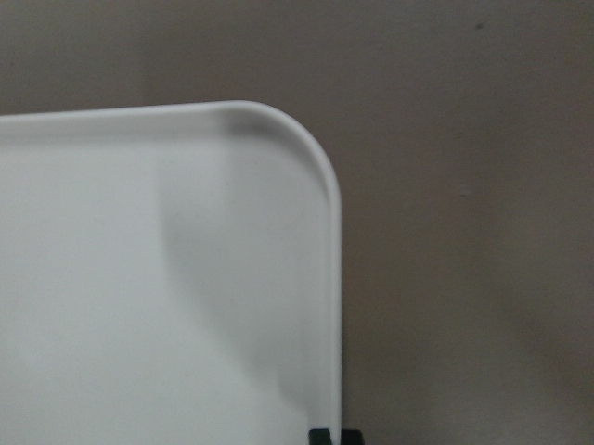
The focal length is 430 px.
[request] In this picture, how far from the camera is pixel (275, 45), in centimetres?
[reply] Estimated at 27.6cm.
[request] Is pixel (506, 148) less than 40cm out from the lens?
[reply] Yep.
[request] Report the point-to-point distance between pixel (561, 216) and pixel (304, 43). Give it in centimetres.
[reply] ~18.5cm
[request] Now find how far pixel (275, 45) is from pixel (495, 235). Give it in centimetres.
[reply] 18.1cm or so.
